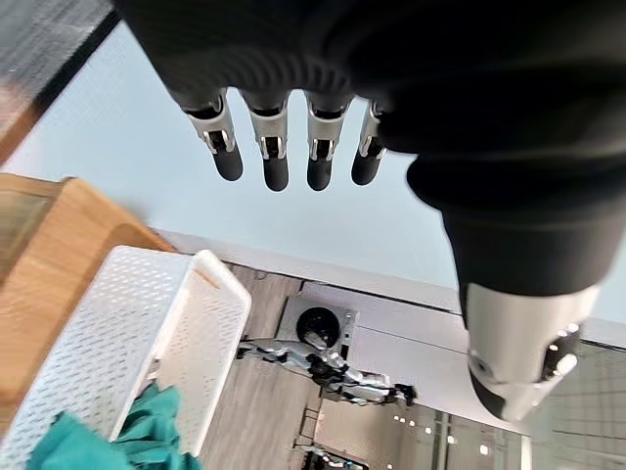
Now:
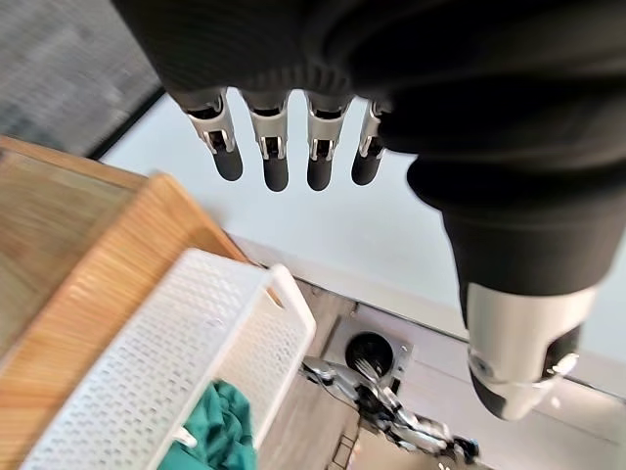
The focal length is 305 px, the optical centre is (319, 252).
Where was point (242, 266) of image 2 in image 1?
[169, 256]
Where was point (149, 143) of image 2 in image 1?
[56, 147]
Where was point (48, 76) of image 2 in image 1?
out of view
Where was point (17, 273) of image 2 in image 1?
out of view
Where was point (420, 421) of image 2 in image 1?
[365, 376]
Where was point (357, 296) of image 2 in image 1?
[281, 269]
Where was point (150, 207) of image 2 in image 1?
[67, 211]
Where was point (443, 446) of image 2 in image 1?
[387, 393]
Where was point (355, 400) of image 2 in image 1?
[308, 370]
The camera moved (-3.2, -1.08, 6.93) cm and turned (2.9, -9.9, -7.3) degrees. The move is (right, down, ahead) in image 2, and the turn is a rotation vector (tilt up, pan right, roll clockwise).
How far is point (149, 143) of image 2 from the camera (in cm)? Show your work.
In image 1: (56, 147)
Lens distortion: small
With the camera's turn undone = (56, 147) rotated by (-2.9, 9.9, 7.3) degrees = (152, 150)
Disparity in y = 150 - 143 = 7 px, too small to triangulate
Depth by eye: about 63.8 cm
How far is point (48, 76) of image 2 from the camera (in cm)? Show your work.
In image 1: out of view, so can't triangulate
Depth by eye: about 57.5 cm
